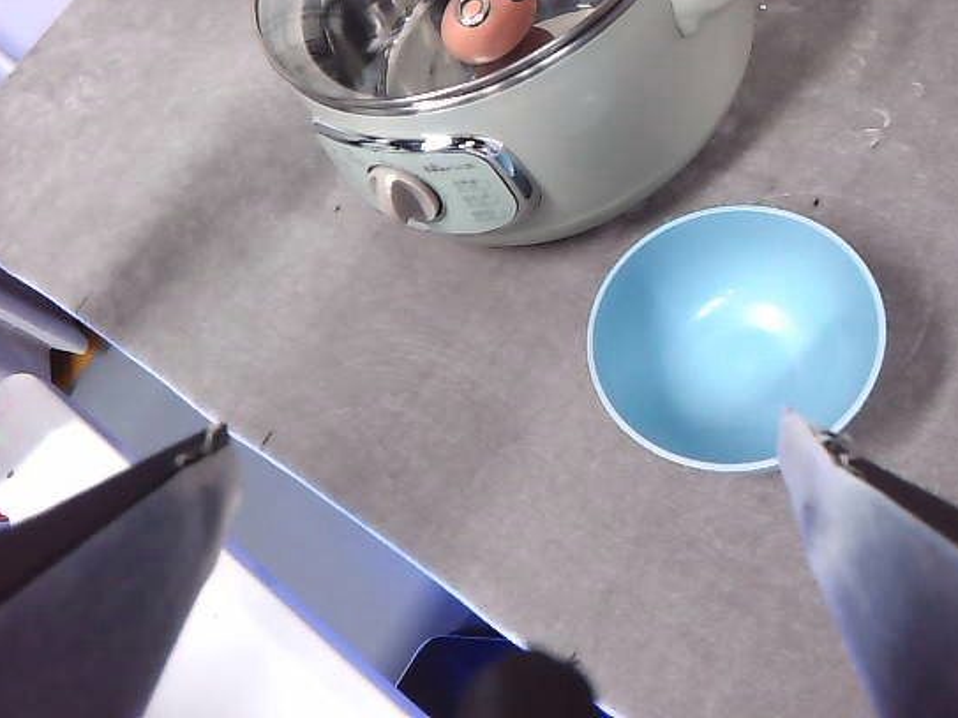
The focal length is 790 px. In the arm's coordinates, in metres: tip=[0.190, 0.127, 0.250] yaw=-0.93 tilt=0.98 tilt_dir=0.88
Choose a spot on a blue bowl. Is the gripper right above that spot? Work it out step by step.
Blue bowl: at (740, 313)
Going straight down, the gripper lands at: (706, 658)
Gap right in the picture ≈ 0.037 m
Gap up in the picture ≈ 0.146 m
Picture right, in the arm's axes = (cos(yaw), sin(yaw)) = (cos(-0.93), sin(-0.93)) = (0.598, -0.802)
Picture up, in the arm's axes = (-sin(yaw), cos(yaw)) = (0.802, 0.598)
Move = gap right × picture right + gap up × picture up = 0.037 × (0.598, -0.802) + 0.146 × (0.802, 0.598) = (0.139, 0.058) m
New position = tip + move = (0.190, 0.127) + (0.139, 0.058) = (0.329, 0.185) m
Length of the move = √(0.139² + 0.058²) = 0.151 m
Lined up (within 0.02 m)? 0.151 ≥ 0.02, so no
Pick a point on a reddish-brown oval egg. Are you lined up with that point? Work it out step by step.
Reddish-brown oval egg: at (486, 25)
Going straight down, the gripper lands at: (706, 658)
Gap right in the picture ≈ -0.069 m
Gap up in the picture ≈ 0.304 m
Picture right, in the arm's axes = (cos(yaw), sin(yaw)) = (cos(-0.93), sin(-0.93)) = (0.598, -0.802)
Picture up, in the arm's axes = (-sin(yaw), cos(yaw)) = (0.802, 0.598)
Move = gap right × picture right + gap up × picture up = -0.069 × (0.598, -0.802) + 0.304 × (0.802, 0.598) = (0.203, 0.237) m
New position = tip + move = (0.190, 0.127) + (0.203, 0.237) = (0.393, 0.364) m
Length of the move = √(0.203² + 0.237²) = 0.312 m
Lined up (within 0.02 m)? 0.312 ≥ 0.02, so no
